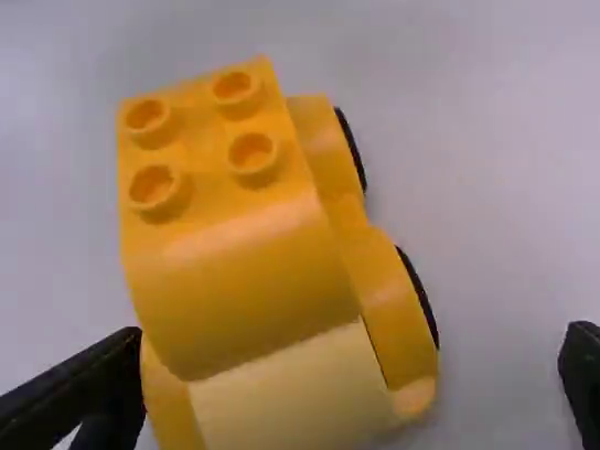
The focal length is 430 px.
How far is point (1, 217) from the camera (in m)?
0.150
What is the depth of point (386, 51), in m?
0.173
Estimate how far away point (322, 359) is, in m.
0.076
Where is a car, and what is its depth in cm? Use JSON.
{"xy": [254, 253], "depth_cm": 6.9}
